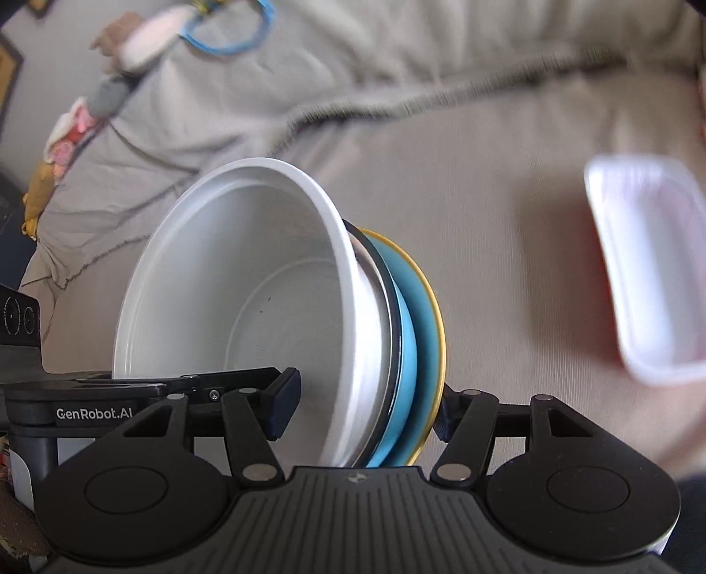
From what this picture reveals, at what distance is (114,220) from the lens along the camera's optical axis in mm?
802

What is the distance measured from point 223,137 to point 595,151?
0.612 meters

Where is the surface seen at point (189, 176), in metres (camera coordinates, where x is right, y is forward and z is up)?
(-0.383, 0.650, 0.275)

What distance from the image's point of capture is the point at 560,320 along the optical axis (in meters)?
0.211

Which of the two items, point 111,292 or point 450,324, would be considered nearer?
point 450,324

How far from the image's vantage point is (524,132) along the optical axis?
30.1cm

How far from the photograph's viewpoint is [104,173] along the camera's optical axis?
0.663 metres

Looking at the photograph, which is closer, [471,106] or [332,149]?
[471,106]

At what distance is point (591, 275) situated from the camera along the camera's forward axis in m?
0.212

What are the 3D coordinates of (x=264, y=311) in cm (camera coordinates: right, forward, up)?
(-4.3, 14.9, -0.7)

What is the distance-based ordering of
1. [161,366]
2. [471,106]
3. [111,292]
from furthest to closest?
1. [111,292]
2. [471,106]
3. [161,366]

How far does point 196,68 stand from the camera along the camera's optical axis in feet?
1.453

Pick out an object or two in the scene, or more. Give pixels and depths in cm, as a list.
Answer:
- grey bedding (508,247): 25.5 cm

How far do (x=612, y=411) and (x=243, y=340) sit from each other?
241 millimetres

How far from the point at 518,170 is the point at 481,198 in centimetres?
5.4

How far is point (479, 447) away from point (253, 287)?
120mm

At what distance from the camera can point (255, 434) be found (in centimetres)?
6.8

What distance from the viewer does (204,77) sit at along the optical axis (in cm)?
45.9
